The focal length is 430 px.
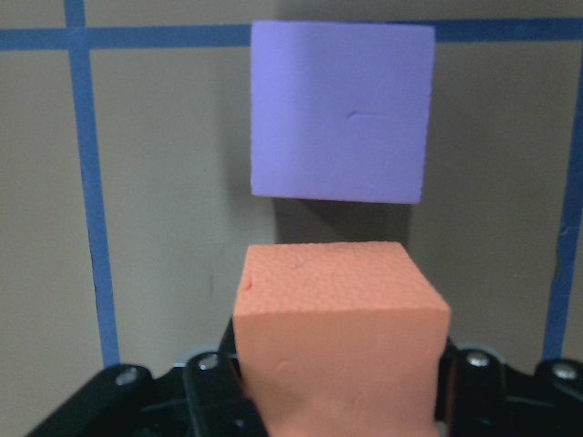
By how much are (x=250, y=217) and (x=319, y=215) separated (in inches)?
1.38

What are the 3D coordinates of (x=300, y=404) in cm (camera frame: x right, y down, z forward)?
(0.0, 5.4, 12.1)

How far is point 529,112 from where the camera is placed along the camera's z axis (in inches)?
7.84

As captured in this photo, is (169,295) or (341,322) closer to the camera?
(341,322)

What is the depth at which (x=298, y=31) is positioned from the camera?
14.0 cm

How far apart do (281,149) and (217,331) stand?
0.409ft

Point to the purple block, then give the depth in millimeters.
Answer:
(342, 109), 145 millimeters

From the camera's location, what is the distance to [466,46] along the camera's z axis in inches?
7.65

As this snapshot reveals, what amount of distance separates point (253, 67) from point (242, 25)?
64mm

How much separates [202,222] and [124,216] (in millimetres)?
41

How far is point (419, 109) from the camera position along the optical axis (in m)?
0.143

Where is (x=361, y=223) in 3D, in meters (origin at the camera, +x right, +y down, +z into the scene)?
(0.031, 0.003, 0.214)

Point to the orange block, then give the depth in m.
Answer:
(337, 327), 0.114 m

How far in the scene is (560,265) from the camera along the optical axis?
214 mm

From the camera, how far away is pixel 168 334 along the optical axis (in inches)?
9.16

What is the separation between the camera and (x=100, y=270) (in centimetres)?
22.6

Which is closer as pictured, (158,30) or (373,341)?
(373,341)

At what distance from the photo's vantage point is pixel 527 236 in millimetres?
212

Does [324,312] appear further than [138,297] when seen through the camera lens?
No
